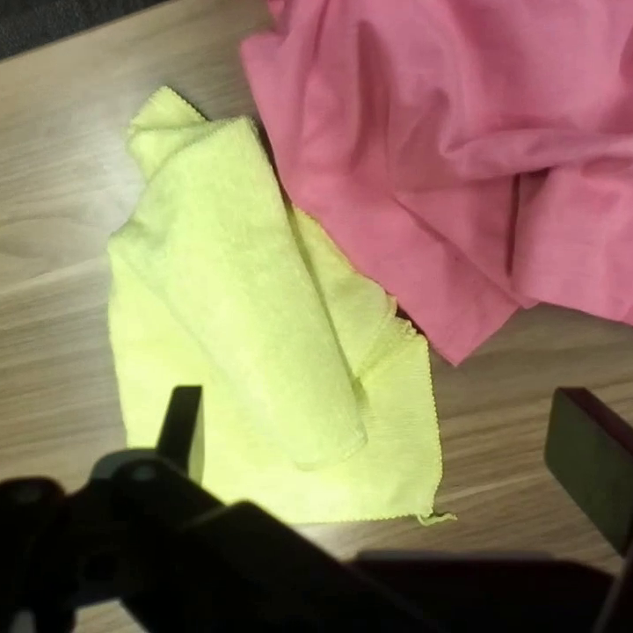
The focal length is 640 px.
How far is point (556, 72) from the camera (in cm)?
27.8
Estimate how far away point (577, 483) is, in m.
0.15
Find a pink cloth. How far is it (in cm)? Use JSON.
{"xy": [518, 139], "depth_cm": 27.3}
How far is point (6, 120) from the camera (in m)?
0.32
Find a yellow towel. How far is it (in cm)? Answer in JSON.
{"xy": [248, 317], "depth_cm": 28.5}
